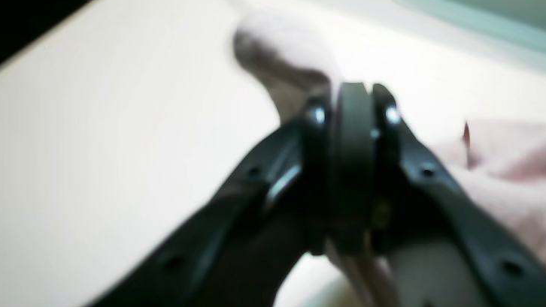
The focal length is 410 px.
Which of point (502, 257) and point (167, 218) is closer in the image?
point (502, 257)

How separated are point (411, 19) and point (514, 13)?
0.17 meters

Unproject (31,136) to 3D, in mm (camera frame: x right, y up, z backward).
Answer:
(-191, 15, -364)

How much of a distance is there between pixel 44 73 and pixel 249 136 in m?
0.20

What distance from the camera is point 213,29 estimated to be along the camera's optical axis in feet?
1.58

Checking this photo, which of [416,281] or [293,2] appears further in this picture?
[293,2]

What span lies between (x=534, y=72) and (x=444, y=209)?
515mm

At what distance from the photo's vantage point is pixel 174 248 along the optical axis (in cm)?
7.0

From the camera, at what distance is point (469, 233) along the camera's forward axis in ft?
0.21

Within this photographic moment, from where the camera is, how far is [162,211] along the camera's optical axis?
0.32 meters

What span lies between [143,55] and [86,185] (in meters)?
0.17

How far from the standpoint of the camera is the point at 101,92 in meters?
0.40

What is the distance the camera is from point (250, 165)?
0.297ft

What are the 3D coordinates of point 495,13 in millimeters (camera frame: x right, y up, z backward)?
(330, 208, -553)

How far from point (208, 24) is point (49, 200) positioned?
26.2cm

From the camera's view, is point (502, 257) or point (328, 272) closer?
point (502, 257)

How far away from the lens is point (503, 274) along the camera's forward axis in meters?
0.06

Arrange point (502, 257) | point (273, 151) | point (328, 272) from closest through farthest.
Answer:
point (502, 257) < point (273, 151) < point (328, 272)

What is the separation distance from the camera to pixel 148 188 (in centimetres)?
33.2

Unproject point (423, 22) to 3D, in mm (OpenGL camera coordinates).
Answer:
(207, 182, -530)

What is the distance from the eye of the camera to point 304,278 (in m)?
0.28

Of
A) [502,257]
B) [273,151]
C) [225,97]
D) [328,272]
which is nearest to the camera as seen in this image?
[502,257]

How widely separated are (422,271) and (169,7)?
0.49m
